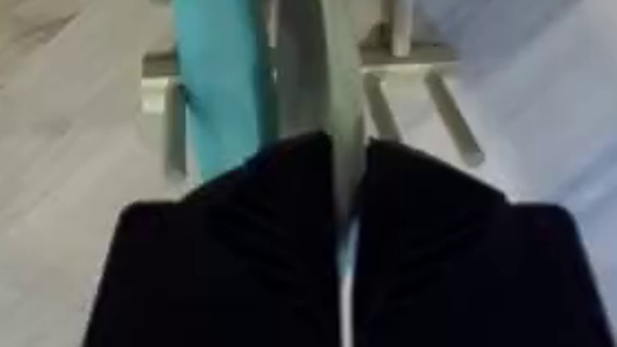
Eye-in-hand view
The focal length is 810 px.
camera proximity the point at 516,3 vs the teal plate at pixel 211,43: the teal plate at pixel 211,43
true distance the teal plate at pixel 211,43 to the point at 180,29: 2 in
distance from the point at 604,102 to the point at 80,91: 9 in
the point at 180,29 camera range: 12 in
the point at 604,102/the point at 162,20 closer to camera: the point at 162,20
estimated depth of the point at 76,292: 15 in
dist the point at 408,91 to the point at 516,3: 2 in
